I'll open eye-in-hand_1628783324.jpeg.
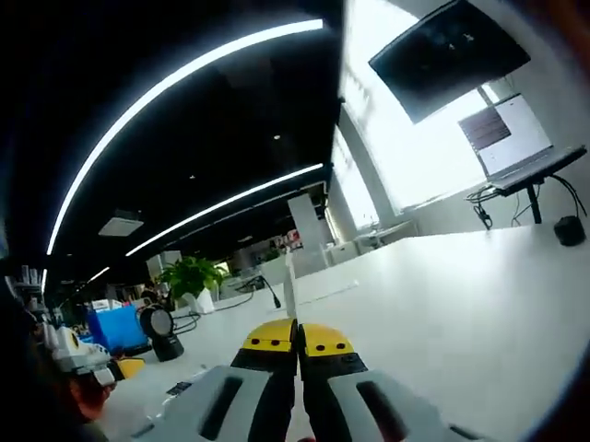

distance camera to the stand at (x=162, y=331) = 0.31 meters.
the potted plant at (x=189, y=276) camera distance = 0.80 meters.
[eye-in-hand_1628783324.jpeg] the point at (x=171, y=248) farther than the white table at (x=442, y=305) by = 4.41 meters.
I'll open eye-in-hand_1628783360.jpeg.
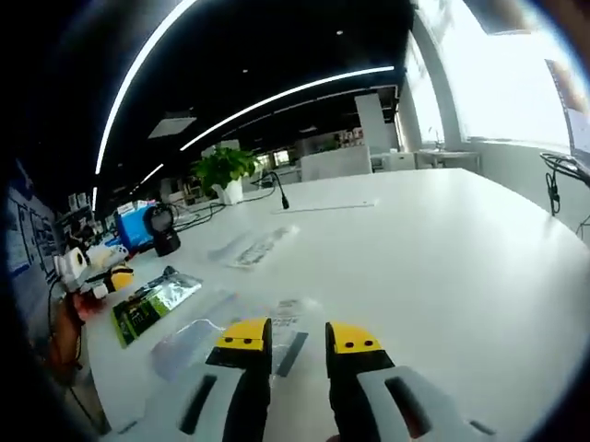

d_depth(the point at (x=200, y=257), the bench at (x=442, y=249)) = 0.15 meters.
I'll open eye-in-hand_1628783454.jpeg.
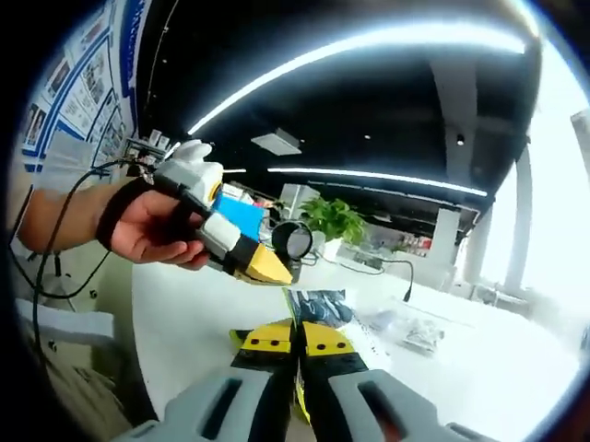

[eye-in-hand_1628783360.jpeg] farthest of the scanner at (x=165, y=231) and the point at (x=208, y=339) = The scanner at (x=165, y=231).
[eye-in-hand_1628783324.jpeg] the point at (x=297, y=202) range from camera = 5.66 meters.
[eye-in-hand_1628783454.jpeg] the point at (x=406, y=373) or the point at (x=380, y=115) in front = The point at (x=406, y=373).
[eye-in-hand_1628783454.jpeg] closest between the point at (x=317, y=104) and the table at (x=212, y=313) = The table at (x=212, y=313).
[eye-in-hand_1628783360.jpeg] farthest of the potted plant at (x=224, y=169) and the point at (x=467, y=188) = The potted plant at (x=224, y=169).
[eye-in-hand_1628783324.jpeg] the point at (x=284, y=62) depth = 1.68 meters.
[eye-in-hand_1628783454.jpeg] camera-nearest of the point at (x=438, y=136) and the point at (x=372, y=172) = The point at (x=438, y=136).
